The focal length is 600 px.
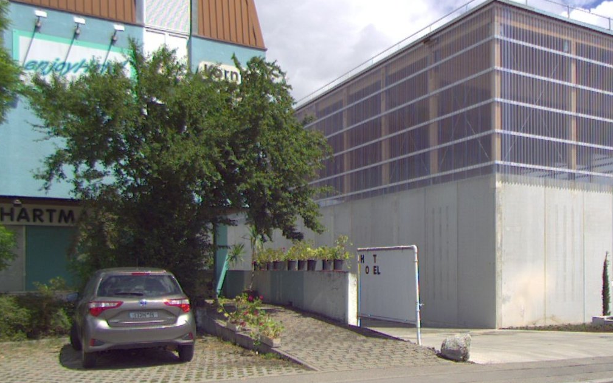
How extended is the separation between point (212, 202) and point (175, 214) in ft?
3.67

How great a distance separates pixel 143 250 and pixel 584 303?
64.5 ft

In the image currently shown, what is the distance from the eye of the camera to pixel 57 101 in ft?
46.2

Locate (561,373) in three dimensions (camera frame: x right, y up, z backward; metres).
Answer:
(3.84, -2.62, -8.47)

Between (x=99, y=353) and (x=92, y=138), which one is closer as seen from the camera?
(x=99, y=353)

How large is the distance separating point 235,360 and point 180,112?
604cm

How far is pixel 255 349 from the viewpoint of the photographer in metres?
10.6

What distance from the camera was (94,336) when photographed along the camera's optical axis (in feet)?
29.7

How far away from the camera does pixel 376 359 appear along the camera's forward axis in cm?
915

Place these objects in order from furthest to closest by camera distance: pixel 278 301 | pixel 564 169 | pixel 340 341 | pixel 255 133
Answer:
pixel 564 169 > pixel 278 301 > pixel 255 133 > pixel 340 341

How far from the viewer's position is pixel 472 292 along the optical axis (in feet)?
78.8

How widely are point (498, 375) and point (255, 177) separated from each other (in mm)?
6860

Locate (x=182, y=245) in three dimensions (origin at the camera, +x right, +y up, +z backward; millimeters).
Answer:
(-2795, -1191, -13931)

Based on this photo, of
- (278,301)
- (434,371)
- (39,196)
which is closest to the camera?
(434,371)

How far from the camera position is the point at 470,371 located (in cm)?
844

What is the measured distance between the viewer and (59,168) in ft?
44.9

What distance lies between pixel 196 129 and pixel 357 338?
217 inches

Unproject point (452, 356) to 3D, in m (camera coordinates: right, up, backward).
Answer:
(2.48, -2.68, -9.78)

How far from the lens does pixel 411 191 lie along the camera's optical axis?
28.3m

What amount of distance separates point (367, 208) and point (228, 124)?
1960 centimetres

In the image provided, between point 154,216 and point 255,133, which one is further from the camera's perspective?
point 154,216

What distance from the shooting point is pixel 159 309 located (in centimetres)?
949

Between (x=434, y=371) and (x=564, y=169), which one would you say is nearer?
(x=434, y=371)
